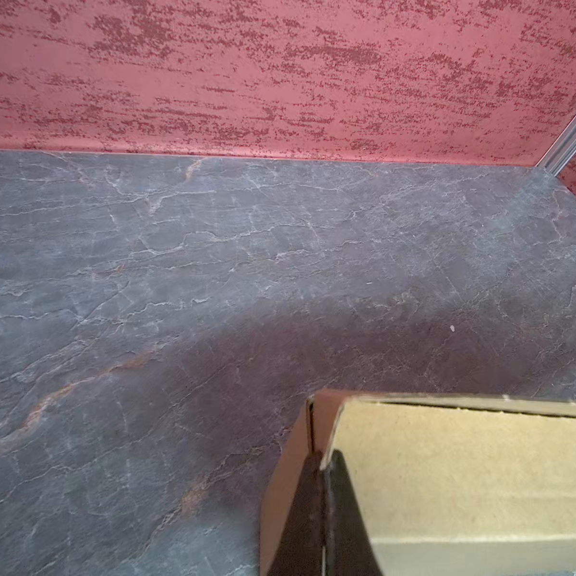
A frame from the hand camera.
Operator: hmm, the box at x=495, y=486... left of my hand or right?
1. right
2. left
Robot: 1. right
